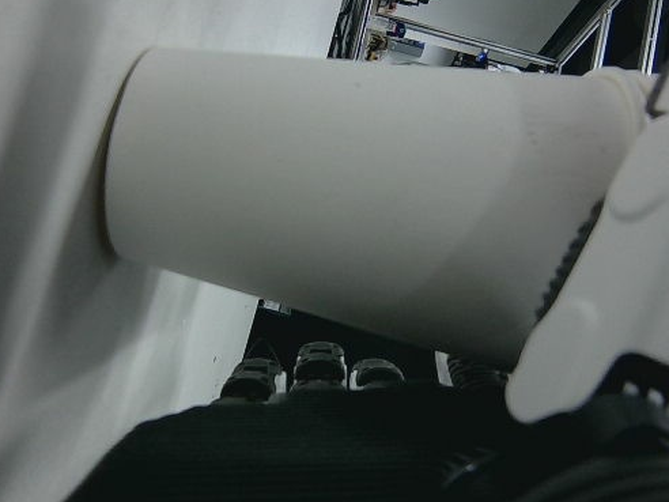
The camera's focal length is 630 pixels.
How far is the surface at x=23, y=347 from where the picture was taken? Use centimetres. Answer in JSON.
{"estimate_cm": 13}
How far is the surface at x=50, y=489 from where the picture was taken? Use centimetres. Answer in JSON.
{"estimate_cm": 17}
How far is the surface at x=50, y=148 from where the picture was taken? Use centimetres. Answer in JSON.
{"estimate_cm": 12}
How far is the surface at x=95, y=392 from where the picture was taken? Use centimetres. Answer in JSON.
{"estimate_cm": 18}
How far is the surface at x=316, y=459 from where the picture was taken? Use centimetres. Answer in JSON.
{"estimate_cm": 9}
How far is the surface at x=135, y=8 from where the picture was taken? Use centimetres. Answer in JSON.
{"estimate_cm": 14}
